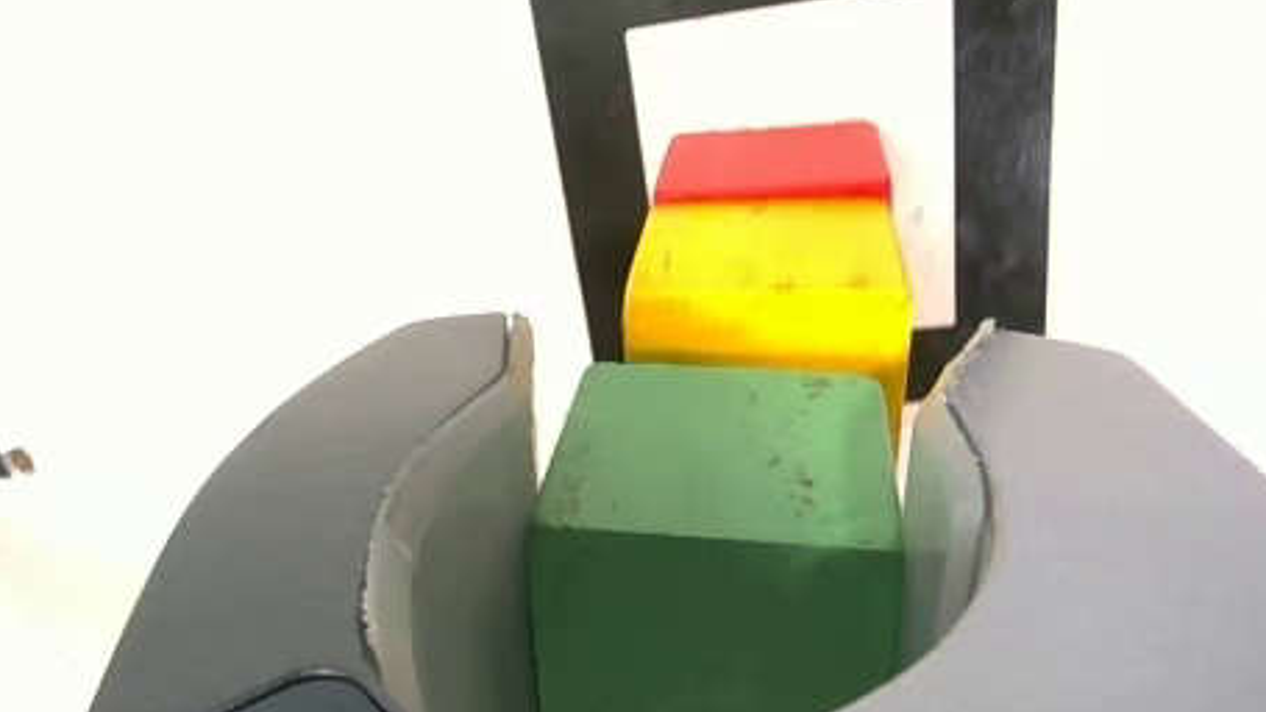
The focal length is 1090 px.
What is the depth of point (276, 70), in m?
0.230
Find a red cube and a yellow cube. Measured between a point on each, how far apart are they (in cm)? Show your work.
Red cube: pixel (774, 168), depth ≈ 19.4 cm
Yellow cube: pixel (769, 310), depth ≈ 15.2 cm
Offset across the image ≈ 3.2 cm
Depth offset = 19.4 - 15.2 = 4.2 cm
Distance = √(offset across the image² + depth offset²) = √(3.2² + 4.2²) = 5.3 cm
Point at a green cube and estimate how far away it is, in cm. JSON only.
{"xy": [713, 546], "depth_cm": 11.4}
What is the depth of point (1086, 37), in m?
0.199
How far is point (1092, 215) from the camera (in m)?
0.215
